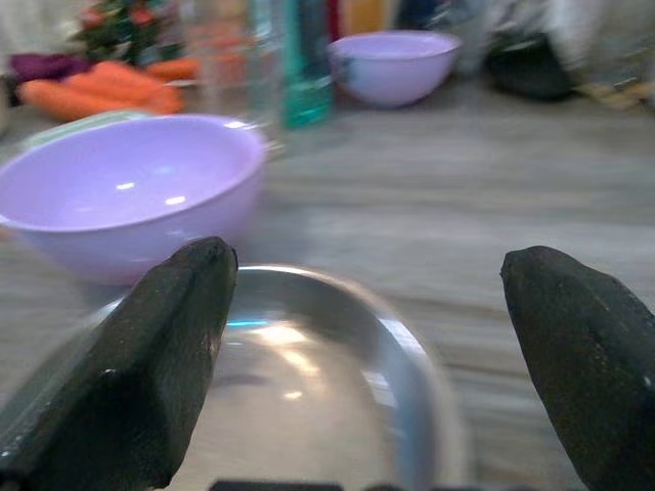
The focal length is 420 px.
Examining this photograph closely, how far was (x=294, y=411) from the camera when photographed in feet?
0.473

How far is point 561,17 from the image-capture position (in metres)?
0.448

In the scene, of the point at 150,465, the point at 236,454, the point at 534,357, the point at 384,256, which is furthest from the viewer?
the point at 384,256

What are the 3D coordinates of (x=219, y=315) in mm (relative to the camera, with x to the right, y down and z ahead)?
(-22, 16, 88)

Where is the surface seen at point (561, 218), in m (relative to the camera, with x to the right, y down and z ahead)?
(0.142, -0.013, 0.248)

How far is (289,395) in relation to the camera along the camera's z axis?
0.487ft

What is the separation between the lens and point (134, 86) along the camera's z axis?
437 mm

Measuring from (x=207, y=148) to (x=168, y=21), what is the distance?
1.468ft

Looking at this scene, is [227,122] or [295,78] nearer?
[227,122]

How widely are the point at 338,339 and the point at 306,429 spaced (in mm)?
35

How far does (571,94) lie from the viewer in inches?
16.78

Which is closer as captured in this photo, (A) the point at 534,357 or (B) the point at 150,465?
(B) the point at 150,465

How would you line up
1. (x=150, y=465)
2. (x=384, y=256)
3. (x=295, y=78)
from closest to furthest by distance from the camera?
(x=150, y=465), (x=384, y=256), (x=295, y=78)

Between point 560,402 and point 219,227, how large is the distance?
154 millimetres

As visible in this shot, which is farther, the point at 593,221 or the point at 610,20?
the point at 610,20

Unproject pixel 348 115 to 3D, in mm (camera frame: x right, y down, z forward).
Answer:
(22, -122, 403)

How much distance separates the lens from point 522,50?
1.463 ft

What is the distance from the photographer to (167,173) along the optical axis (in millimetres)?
266

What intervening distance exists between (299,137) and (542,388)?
12.44 inches

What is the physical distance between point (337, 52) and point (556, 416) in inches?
16.02

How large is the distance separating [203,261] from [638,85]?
1.696 feet

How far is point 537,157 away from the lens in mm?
316

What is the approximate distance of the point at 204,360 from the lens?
7.8cm
